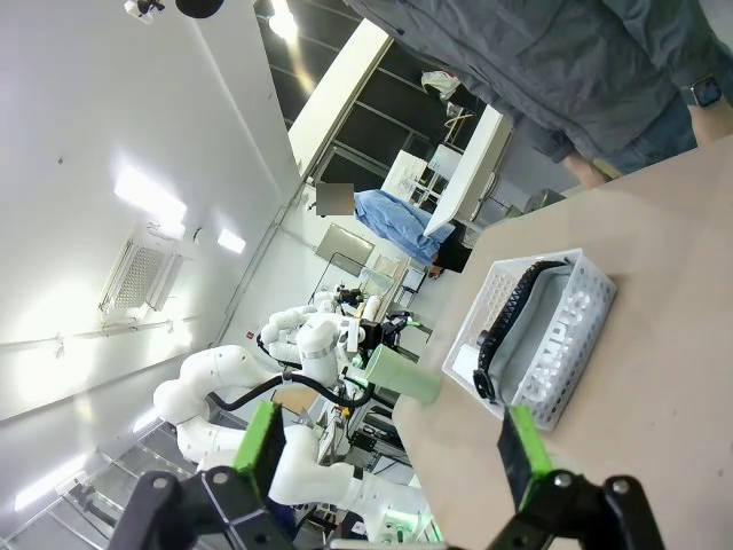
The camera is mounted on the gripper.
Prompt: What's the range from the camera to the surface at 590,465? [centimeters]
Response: 33.8 cm.

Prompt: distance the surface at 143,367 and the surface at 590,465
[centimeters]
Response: 391.3 cm.

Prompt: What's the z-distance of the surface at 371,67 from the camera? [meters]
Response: 4.672 m.

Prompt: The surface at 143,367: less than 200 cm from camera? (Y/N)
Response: N.

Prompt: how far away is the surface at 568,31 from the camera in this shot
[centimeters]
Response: 41.8 cm.

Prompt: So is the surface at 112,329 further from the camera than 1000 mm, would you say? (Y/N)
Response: Y.

